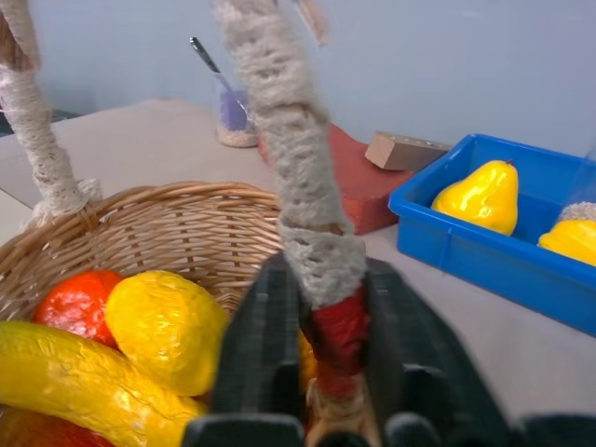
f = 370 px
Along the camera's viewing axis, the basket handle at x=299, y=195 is 0.070 meters out.
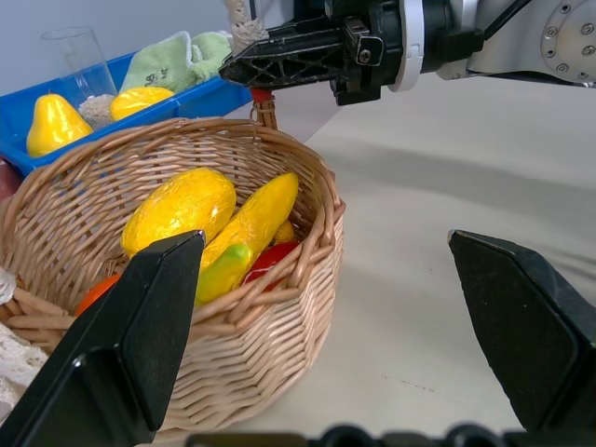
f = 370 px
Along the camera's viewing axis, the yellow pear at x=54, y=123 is 0.415 meters out.
